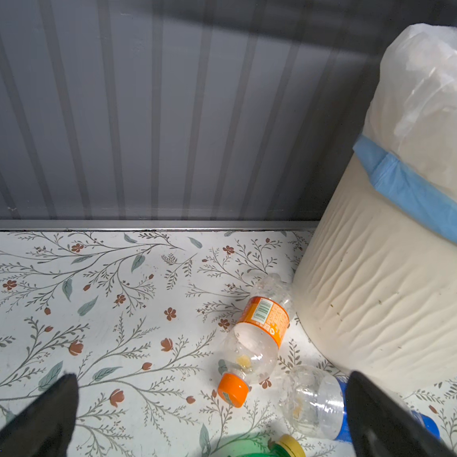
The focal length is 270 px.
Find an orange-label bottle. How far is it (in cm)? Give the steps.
Location: (264, 313)
Edge pixels: (246, 305), (285, 330)
Apparent size = √((285 − 246)² + (330 − 305)²) = 46 px
Actual size ≈ 5.3 cm
Depth = focal length × actual size / apparent size = 270 × 5.3 / 46 = 31.1 cm
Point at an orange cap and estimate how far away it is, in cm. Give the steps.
Location: (232, 388)
Edge pixels: (219, 383), (246, 396)
Apparent size = √((246 − 219)² + (396 − 383)²) = 30 px
Actual size ≈ 3.0 cm
Depth = focal length × actual size / apparent size = 270 × 3.0 / 30 = 27.0 cm
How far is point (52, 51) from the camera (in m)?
0.30
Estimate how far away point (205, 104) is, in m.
0.37
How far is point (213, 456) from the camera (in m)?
0.27
